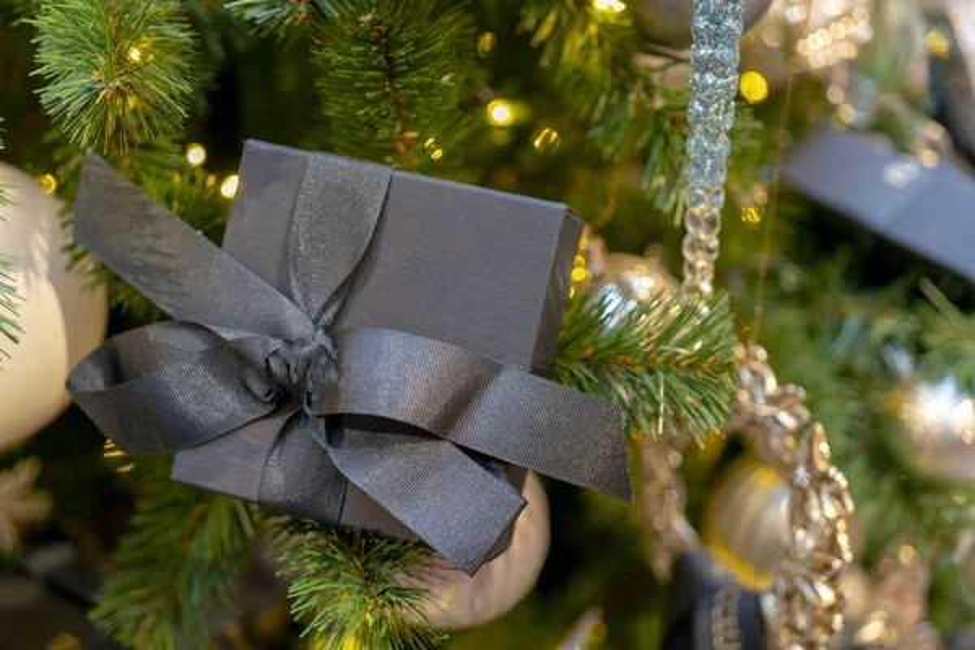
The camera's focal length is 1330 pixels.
Calculate the distance from the gray satin ribbon at pixel column 322, row 374 to the cream colored bauble at pixel column 494, row 574. Use millimetres.
90 mm
Calculate the distance from the ribbon tail at pixel column 481, row 407 to the gray gift box at pixel column 403, row 288. Use millimetres.
41 mm
open gripper how much for the ribbon tail at pixel column 481, row 407? Use millimetres.
22 mm
